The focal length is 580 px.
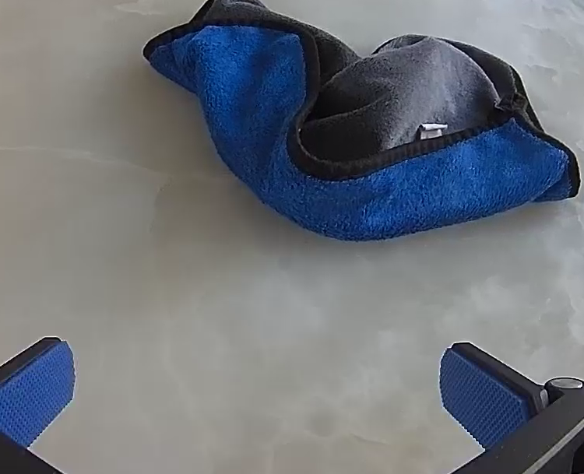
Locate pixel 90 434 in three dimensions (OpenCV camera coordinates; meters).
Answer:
(-0.072, 0.073, 0.197)

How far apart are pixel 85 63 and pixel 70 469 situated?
26.1 cm

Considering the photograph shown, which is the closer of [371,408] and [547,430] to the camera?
[547,430]

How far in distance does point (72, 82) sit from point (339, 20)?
19.7cm

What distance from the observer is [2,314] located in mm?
225

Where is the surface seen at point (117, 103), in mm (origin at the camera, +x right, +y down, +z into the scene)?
(-101, -77, 324)

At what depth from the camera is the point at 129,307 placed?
235mm

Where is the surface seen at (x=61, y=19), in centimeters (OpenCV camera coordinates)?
(-17.0, -16.1, 39.0)

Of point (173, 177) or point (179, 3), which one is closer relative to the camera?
point (173, 177)

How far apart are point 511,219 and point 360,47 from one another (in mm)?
168

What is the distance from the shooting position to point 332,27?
1.322 feet

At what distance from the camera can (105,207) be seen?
0.886 feet

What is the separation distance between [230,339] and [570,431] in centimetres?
16.4

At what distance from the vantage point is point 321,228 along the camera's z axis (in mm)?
269

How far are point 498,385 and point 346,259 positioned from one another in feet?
0.52

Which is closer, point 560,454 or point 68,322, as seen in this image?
point 560,454

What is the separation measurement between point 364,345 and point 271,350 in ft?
0.12

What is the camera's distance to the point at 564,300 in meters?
0.26

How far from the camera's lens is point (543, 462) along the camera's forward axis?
0.07m

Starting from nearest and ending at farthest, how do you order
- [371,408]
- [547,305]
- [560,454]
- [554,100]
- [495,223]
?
[560,454] → [371,408] → [547,305] → [495,223] → [554,100]

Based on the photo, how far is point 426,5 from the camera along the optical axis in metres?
0.45

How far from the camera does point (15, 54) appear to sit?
355 mm

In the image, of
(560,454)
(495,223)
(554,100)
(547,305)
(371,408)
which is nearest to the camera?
(560,454)
